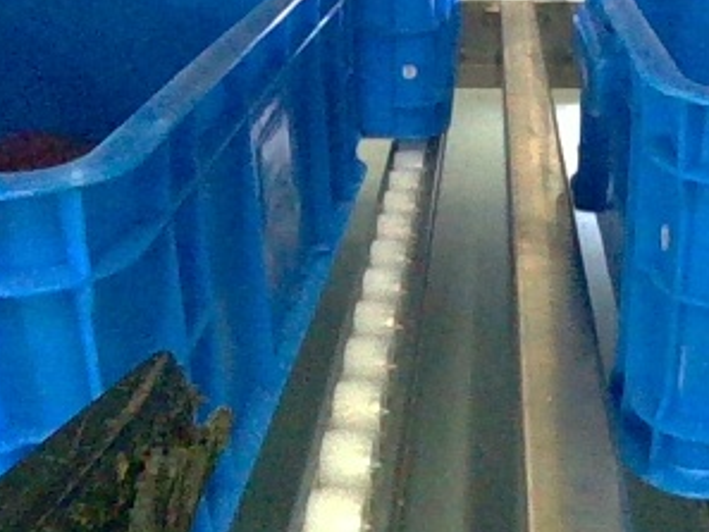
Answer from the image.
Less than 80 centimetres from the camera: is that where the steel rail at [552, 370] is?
yes
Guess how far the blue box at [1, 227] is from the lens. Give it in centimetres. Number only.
24.9
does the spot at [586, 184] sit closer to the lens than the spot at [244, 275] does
no
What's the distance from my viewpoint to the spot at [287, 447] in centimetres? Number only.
44.0
